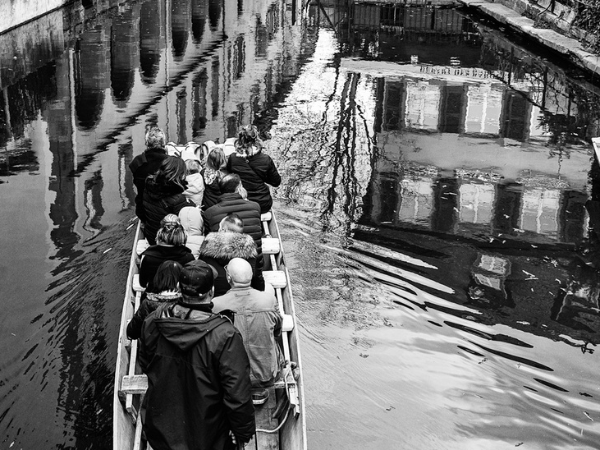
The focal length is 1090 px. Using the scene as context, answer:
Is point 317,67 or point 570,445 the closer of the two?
point 570,445

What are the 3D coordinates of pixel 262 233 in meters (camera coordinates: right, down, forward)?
(-0.34, 0.08, 9.69)

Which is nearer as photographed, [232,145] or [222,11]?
[232,145]

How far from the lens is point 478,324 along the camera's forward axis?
33.6ft

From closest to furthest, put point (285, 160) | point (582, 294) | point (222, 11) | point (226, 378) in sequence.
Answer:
point (226, 378), point (582, 294), point (285, 160), point (222, 11)

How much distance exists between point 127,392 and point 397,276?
4.96 m

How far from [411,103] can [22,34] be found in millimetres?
10545

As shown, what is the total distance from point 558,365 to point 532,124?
878cm

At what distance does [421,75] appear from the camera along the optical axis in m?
21.1

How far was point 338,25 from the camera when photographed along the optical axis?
26.6 meters

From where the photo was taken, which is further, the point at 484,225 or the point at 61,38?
the point at 61,38

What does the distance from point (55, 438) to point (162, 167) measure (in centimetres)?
300

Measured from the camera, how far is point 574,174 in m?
15.1

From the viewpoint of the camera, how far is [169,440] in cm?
558

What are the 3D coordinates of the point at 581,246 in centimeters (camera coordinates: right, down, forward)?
(303, 25, 1238)

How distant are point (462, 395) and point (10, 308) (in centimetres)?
421

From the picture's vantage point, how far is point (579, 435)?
8.36 m

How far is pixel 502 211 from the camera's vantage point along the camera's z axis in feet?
43.8

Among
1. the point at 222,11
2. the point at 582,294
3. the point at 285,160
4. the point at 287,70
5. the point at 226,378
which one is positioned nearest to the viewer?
the point at 226,378

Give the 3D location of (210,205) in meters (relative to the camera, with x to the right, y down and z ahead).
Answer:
(-0.77, -0.17, 9.34)

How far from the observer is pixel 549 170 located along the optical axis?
15292 mm

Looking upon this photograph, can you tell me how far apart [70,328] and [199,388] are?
4.43m

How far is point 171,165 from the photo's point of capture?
9.86 metres
